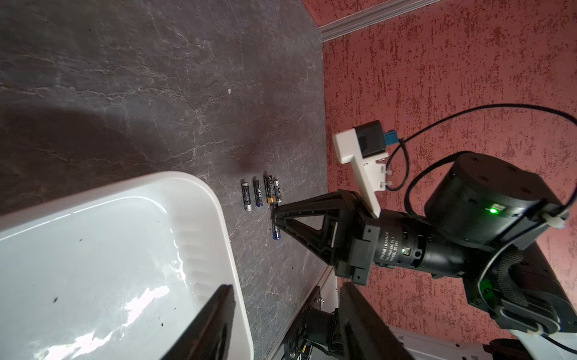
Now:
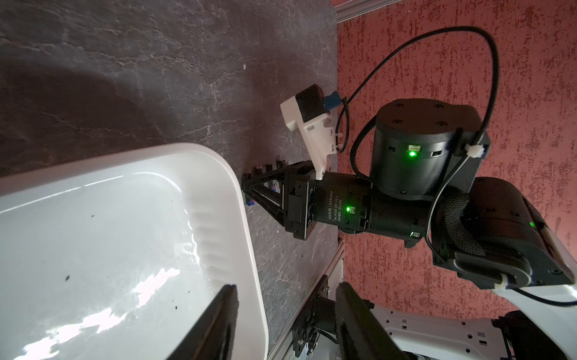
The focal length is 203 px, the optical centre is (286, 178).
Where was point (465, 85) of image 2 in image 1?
[443, 98]
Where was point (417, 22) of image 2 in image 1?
[397, 41]
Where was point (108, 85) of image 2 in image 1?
[97, 119]
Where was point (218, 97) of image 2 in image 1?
[203, 121]
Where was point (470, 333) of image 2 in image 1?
moved
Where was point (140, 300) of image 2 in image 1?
[127, 318]
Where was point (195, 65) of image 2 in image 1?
[180, 94]
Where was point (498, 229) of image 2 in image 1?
moved
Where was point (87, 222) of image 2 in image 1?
[75, 246]
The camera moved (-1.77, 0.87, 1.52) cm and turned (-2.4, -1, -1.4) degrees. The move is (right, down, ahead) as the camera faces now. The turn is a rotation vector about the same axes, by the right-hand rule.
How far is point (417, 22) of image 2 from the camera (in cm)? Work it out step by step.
Same point in image 1: (397, 41)
Lens distortion: small, but non-square pixels can throw off triangulation
Estimated depth ≈ 57.9 cm
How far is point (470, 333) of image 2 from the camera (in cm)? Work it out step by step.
Same point in image 1: it moved, so can't triangulate
Estimated depth ≈ 30.0 cm
